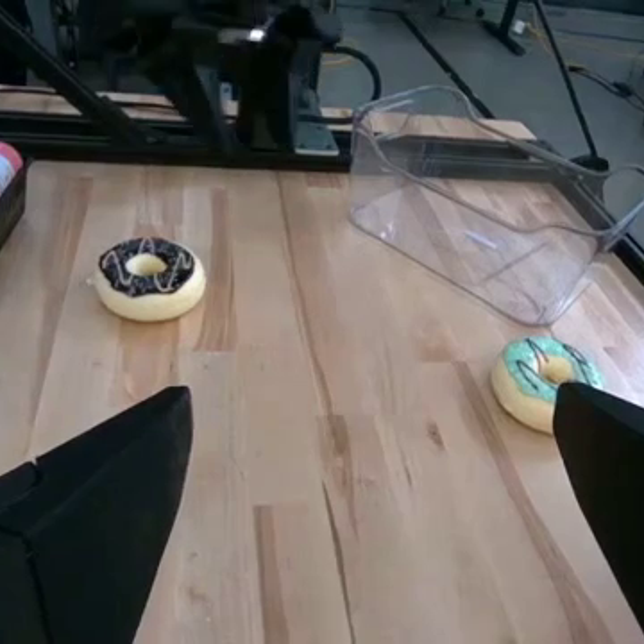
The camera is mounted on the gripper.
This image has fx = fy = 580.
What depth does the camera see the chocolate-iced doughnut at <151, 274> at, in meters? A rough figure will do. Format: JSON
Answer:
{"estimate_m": 0.45}
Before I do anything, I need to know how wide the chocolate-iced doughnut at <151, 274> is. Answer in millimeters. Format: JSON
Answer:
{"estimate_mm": 80}
